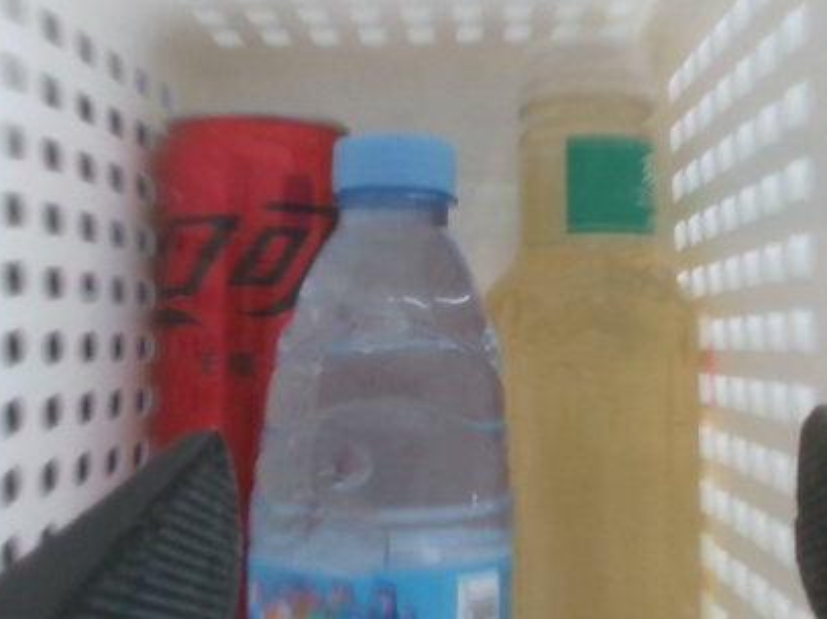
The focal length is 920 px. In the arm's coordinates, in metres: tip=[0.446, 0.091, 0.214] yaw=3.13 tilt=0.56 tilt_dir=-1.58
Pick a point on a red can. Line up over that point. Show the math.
Red can: pixel (231, 312)
Where the gripper would land: (525, 453)
Offset right in the image ≈ -0.080 m
Offset up in the image ≈ 0.041 m
Image right, in the arm's axes = (cos(yaw), sin(yaw)) = (cos(3.13), sin(3.13)) = (-1.000, 0.012)
Image up, in the arm's axes = (-sin(yaw), cos(yaw)) = (-0.012, -1.000)
Move = offset right × image right + offset up × image up = -0.080 × (-1.000, 0.012) + 0.041 × (-0.012, -1.000) = (0.080, -0.042) m
New position = tip + move = (0.446, 0.091) + (0.080, -0.042) = (0.526, 0.049) m
Length of the move = √(0.080² + (-0.042)²) = 0.090 m
Lined up to begin with (within 0.02 m)? 0.090 ≥ 0.02, so no
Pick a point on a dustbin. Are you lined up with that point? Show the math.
Dustbin: pixel (27, 192)
Where the gripper would land: (525, 453)
Offset right in the image ≈ -0.114 m
Offset up in the image ≈ 0.066 m
Image right, in the arm's axes = (cos(yaw), sin(yaw)) = (cos(3.13), sin(3.13)) = (-1.000, 0.012)
Image up, in the arm's axes = (-sin(yaw), cos(yaw)) = (-0.012, -1.000)
Move = offset right × image right + offset up × image up = -0.114 × (-1.000, 0.012) + 0.066 × (-0.012, -1.000) = (0.113, -0.067) m
New position = tip + move = (0.446, 0.091) + (0.113, -0.067) = (0.559, 0.024) m
Length of the move = √(0.113² + (-0.067)²) = 0.131 m
Lined up (within 0.02 m)? 0.131 ≥ 0.02, so no
